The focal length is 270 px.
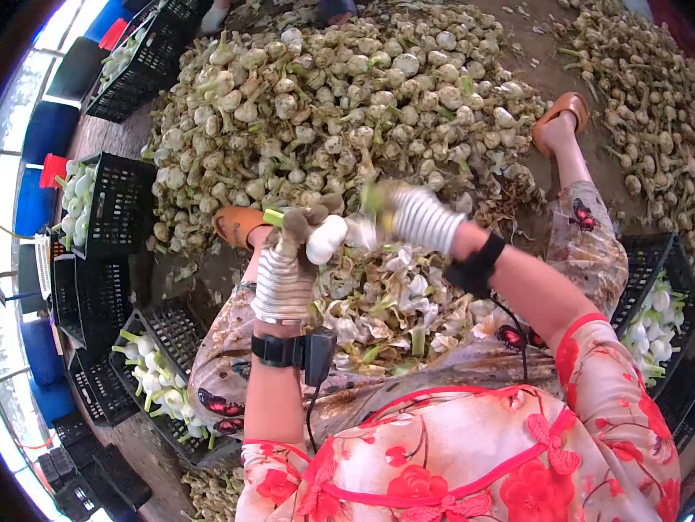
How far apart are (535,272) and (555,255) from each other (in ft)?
0.751

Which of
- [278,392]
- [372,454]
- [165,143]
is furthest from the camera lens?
[165,143]

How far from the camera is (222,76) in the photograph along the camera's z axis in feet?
1.352

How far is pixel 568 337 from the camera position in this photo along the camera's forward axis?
0.198 m

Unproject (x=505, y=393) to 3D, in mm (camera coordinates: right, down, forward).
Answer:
(144, 120, 191)

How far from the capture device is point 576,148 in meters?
0.400

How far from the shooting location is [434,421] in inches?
7.79

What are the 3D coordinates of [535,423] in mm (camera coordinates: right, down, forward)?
(143, 124, 138)

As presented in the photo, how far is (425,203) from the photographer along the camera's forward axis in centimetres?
30.7

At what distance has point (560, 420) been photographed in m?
0.129

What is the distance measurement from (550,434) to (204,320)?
2.699 ft

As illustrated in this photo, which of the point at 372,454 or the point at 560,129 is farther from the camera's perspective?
the point at 560,129

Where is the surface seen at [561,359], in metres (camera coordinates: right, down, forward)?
(0.223, 0.101, 0.198)

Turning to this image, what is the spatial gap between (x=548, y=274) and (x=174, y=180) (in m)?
0.761

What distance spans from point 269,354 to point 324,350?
65 millimetres

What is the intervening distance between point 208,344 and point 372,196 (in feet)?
1.204

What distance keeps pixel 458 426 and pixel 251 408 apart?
237 millimetres

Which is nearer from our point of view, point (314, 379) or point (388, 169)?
point (314, 379)

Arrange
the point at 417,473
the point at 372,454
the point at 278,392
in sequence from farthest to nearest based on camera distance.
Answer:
1. the point at 278,392
2. the point at 372,454
3. the point at 417,473

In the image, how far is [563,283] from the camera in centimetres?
21.8

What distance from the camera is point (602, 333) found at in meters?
0.168

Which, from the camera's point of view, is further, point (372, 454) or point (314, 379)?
point (314, 379)

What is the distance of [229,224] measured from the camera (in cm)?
62.3
